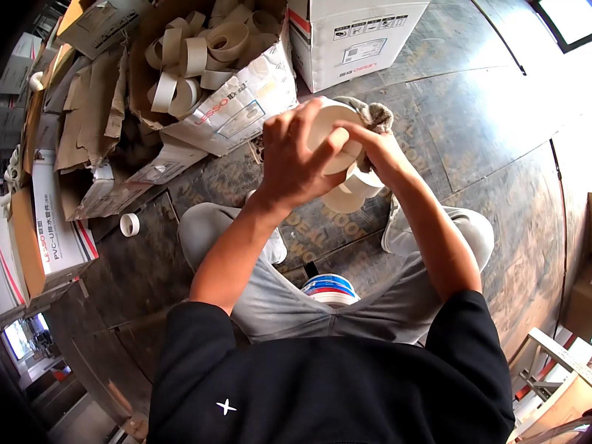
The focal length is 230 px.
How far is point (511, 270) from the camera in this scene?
0.720 meters

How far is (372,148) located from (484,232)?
0.267 meters

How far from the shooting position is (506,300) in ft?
2.396

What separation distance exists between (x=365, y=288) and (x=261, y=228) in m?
0.651

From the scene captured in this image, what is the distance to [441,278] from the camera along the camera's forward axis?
0.970ft

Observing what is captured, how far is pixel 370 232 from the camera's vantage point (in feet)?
2.618

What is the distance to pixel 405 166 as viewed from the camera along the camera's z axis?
0.284 metres

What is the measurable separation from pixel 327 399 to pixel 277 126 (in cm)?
32.1

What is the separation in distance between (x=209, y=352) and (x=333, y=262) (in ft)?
2.070

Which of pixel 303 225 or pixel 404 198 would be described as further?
pixel 303 225

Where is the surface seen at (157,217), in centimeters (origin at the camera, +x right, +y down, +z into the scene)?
(-62.2, -1.6, 88.2)

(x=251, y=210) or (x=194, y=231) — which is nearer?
(x=251, y=210)

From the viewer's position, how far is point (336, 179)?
13.09 inches

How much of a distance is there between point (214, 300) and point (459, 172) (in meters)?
0.942

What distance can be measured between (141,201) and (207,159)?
16.34 inches

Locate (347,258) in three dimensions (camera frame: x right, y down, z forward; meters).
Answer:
(0.191, 0.137, 0.821)

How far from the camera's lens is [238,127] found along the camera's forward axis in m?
0.623

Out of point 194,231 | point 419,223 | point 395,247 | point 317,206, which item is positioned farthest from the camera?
point 317,206

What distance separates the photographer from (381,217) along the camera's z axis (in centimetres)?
78.8

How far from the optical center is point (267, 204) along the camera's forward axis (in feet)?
1.037

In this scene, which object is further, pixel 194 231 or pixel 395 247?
pixel 395 247

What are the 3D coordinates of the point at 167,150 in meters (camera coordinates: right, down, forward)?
(-0.381, -0.206, 0.567)

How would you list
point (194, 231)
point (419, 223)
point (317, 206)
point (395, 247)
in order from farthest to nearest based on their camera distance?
point (317, 206), point (395, 247), point (194, 231), point (419, 223)
